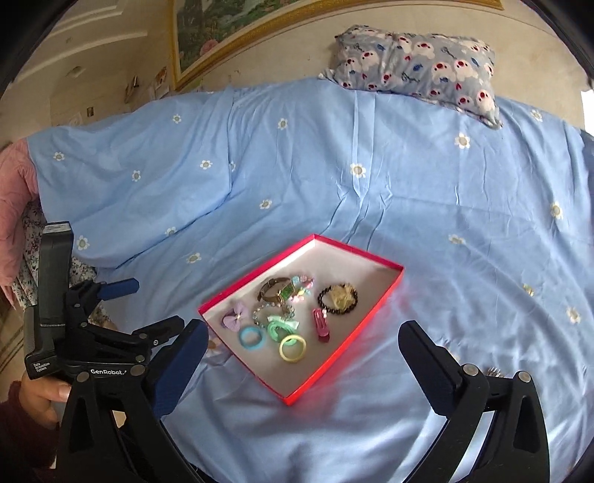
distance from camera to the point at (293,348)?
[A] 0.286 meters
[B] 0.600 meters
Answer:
[A] 0.286 meters
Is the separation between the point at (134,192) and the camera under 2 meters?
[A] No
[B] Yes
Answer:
[B] Yes
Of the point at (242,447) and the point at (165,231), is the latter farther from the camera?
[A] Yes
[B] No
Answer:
[A] Yes
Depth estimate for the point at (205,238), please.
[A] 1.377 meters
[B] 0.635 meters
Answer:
[B] 0.635 meters
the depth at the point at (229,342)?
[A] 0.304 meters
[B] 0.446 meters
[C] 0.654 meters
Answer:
[A] 0.304 meters
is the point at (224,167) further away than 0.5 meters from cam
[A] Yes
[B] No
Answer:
[A] Yes
